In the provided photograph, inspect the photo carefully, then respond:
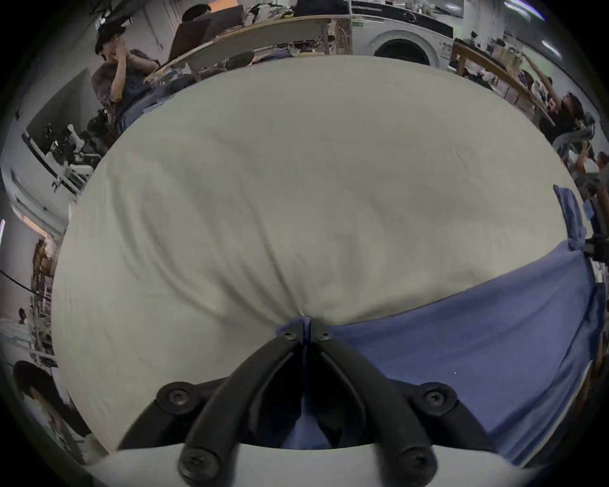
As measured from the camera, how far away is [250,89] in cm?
23.5
